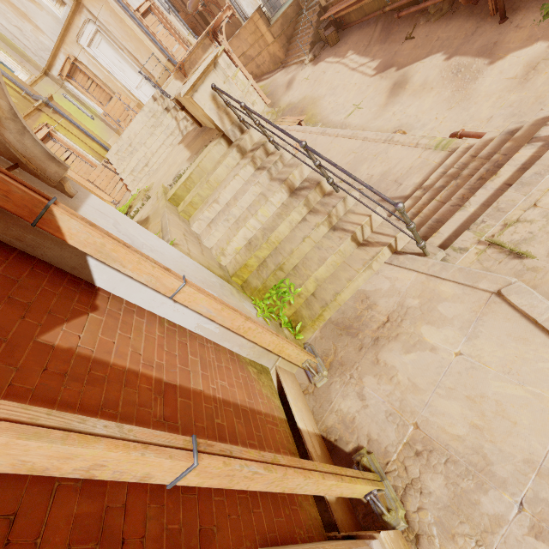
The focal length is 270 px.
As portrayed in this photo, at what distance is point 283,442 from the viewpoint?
109 inches

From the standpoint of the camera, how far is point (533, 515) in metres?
1.96

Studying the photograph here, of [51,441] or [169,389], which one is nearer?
[51,441]

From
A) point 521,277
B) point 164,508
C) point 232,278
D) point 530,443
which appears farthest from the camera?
point 232,278

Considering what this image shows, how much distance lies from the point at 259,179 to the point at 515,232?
12.4 ft

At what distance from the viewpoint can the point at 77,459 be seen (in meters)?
1.01

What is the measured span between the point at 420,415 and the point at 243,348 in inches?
78.9

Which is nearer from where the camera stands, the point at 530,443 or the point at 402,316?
the point at 530,443

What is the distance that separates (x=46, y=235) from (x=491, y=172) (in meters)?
5.65

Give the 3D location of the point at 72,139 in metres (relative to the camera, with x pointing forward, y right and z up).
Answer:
(12.95, -9.53, 6.38)

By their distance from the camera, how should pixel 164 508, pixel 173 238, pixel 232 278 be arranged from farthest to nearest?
pixel 232 278 → pixel 173 238 → pixel 164 508

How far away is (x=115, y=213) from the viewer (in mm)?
2711

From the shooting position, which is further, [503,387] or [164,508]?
[503,387]

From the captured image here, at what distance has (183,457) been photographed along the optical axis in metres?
1.25

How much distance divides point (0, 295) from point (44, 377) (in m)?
0.61

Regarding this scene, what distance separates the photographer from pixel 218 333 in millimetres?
3137

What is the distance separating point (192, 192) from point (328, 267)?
11.6 ft

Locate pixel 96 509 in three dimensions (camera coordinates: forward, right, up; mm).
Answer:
(1305, -846, -1115)

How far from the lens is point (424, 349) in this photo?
2980mm

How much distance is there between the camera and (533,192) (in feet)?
10.7

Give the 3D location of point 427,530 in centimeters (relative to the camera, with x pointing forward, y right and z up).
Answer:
(226, 126, -211)

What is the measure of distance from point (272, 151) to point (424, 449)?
5059 mm

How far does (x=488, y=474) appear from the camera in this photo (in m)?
2.20
